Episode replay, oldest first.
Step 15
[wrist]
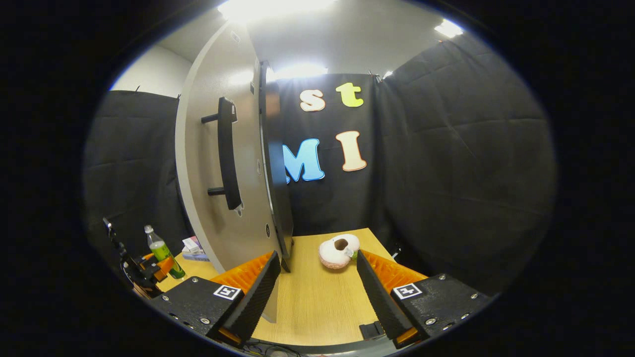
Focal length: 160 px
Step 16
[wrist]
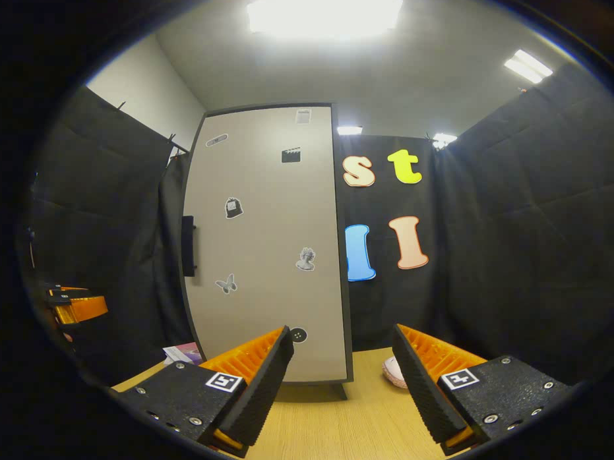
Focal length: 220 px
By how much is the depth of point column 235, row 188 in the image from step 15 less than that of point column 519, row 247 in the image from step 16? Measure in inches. 13.3 in
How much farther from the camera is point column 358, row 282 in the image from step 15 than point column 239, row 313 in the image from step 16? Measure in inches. 4.2 in
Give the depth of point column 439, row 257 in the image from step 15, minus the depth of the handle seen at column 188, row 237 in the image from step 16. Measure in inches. 8.3 in
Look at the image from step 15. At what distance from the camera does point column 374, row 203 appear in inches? 40.4 in
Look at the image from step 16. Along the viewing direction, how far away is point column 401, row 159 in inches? 44.7 in
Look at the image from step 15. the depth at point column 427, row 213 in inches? 27.3 in
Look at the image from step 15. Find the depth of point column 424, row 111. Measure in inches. 25.4 in
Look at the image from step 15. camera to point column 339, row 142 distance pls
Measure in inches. 40.3 in
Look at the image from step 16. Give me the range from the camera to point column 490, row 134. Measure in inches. 25.2 in
